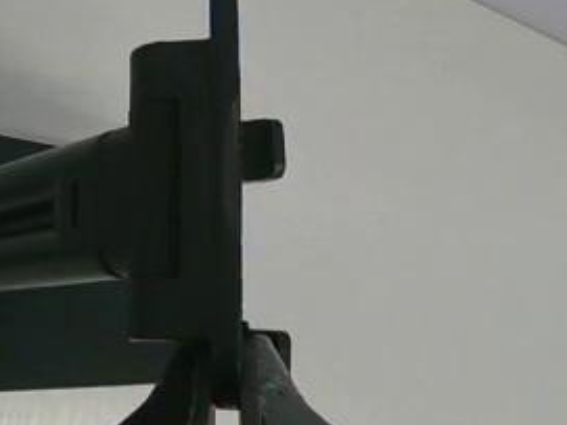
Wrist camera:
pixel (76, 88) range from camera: 0.28 metres
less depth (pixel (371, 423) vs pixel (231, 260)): pixel (231, 260)
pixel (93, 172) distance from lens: 0.14 metres
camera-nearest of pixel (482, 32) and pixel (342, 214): pixel (342, 214)
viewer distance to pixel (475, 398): 0.39 metres
